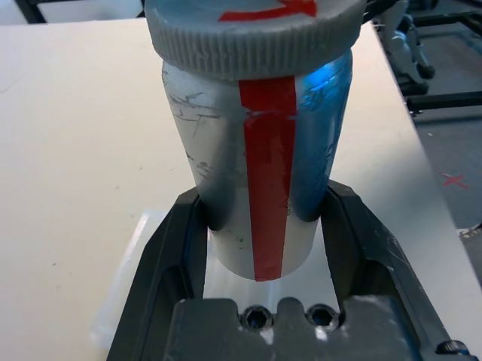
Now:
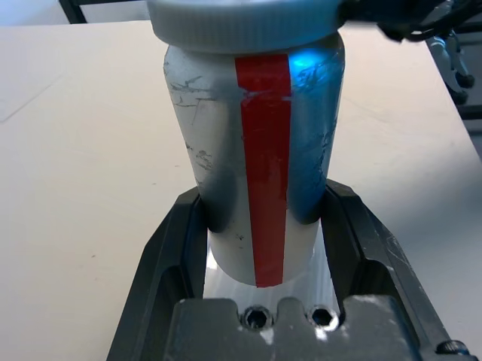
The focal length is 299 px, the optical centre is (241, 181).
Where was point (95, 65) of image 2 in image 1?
[55, 72]
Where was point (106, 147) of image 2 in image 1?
[69, 157]
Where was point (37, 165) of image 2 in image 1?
out of view
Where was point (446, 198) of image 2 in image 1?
[399, 193]
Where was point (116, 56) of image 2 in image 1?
[77, 61]
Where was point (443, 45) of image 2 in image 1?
[403, 38]
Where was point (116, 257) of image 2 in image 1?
[83, 270]
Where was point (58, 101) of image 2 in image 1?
[16, 111]
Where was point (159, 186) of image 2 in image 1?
[125, 196]
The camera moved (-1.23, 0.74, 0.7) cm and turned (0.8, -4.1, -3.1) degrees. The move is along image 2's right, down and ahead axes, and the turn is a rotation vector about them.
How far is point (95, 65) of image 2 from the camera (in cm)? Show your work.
In image 1: (55, 72)
Lens distortion: small
Without the rotation = (55, 72) rotated by (-0.8, 4.1, 3.1) degrees = (90, 72)
Parallax in y = 72 - 65 = 7 px, too small to triangulate
Depth ≈ 45.8 cm
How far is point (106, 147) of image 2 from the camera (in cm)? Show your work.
In image 1: (69, 157)
Lens distortion: small
Without the rotation = (69, 157) rotated by (-0.8, 4.1, 3.1) degrees = (98, 154)
Parallax in x = 98 - 106 = -8 px, too small to triangulate
Depth ≈ 31.5 cm
